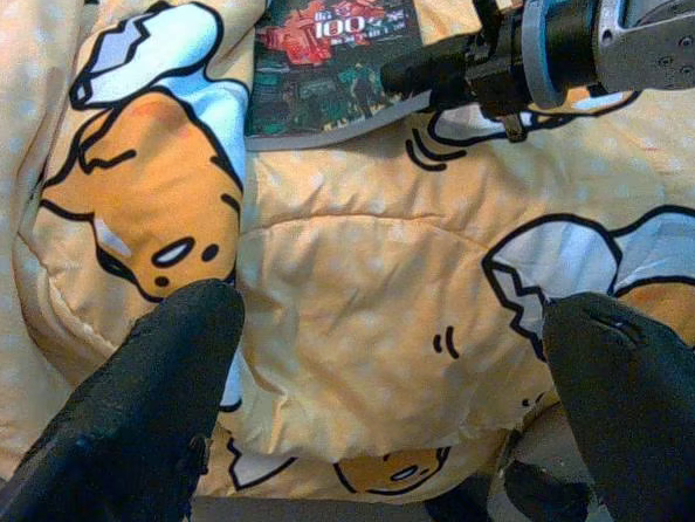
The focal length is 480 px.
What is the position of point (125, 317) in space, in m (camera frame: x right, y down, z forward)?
(-0.155, 0.040, 0.337)

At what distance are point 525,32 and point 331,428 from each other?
30.6 centimetres

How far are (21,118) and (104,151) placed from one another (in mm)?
58

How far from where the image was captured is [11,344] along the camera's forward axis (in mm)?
324

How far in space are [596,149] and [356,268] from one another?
210 mm

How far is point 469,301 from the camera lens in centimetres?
36.0

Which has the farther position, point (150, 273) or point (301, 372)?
point (301, 372)

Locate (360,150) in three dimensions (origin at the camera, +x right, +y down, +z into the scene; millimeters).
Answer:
(10, -81, 360)

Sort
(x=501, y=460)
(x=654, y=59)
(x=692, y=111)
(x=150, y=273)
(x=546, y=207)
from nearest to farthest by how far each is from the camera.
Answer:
(x=654, y=59), (x=150, y=273), (x=546, y=207), (x=692, y=111), (x=501, y=460)

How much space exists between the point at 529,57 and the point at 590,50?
0.099ft

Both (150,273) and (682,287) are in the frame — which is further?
(682,287)

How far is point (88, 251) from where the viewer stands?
32.7 cm

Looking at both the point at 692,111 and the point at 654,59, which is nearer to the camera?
the point at 654,59

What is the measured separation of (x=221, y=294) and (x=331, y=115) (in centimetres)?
29.5

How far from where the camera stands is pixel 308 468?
0.52m

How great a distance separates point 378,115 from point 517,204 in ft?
0.40

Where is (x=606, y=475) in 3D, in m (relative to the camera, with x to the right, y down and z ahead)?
(0.042, 0.035, 0.078)

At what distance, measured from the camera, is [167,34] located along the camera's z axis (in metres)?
0.36

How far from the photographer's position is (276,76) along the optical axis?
1.290 feet

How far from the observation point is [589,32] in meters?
0.25

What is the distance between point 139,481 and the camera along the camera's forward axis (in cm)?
6.3

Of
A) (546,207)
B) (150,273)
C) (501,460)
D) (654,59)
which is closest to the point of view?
(654,59)

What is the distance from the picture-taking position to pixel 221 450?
496 millimetres
